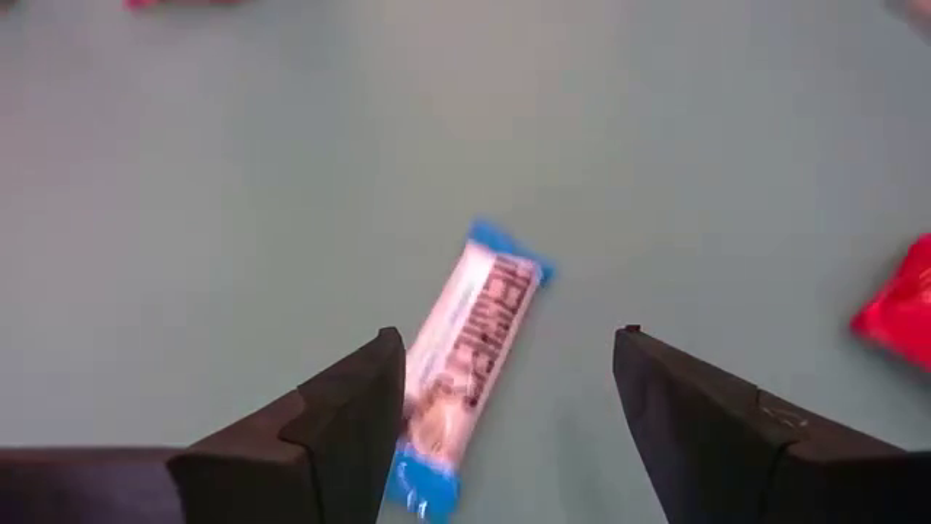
How far into the scene is the red packet @ [893, 319], counting from the camera? Reply in plain English.
Answer: 147 millimetres.
Which way is the red packet @ [893, 319] from the gripper, left or right? Reply in plain English.
Answer: I'm going with right.
